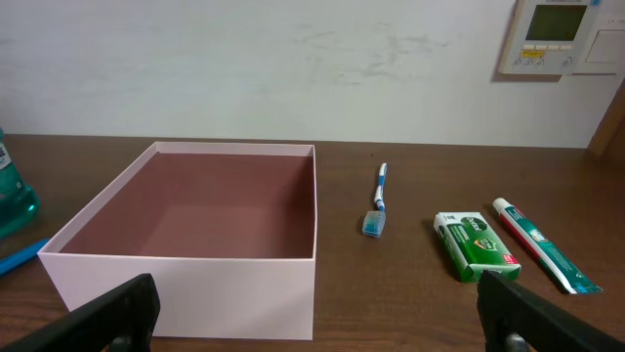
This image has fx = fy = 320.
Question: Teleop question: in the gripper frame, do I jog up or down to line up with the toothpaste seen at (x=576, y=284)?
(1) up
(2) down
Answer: (2)

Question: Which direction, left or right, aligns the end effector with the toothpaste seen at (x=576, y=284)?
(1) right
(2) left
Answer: (1)

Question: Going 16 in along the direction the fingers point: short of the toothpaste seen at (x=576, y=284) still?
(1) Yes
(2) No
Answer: (2)

